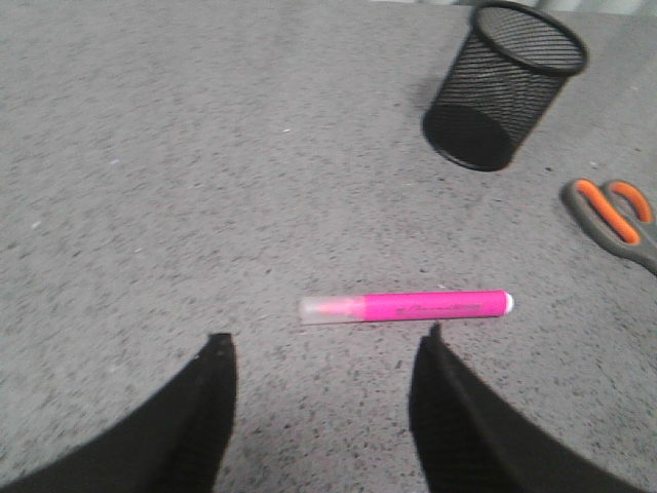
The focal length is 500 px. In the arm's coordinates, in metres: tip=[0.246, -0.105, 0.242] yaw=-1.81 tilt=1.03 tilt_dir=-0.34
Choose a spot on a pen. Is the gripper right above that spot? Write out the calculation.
Pen: at (443, 303)
Going straight down, the gripper lands at: (266, 491)
Gap right in the image ≈ 0.094 m
Gap up in the image ≈ 0.101 m
Image right, in the arm's axes = (cos(yaw), sin(yaw)) = (cos(-1.81), sin(-1.81)) = (-0.237, -0.972)
Image up, in the arm's axes = (-sin(yaw), cos(yaw)) = (0.972, -0.237)
Move = gap right * image right + gap up * image up = 0.094 * (-0.237, -0.972) + 0.101 * (0.972, -0.237) = (0.076, -0.115) m
Goal = tip + move = (0.246, -0.105) + (0.076, -0.115) = (0.322, -0.220) m
Distance to move = sqrt(0.076^2 + (-0.115)^2) = 0.138 m
Lined up (within 0.02 m)? 0.138 >= 0.02, so no
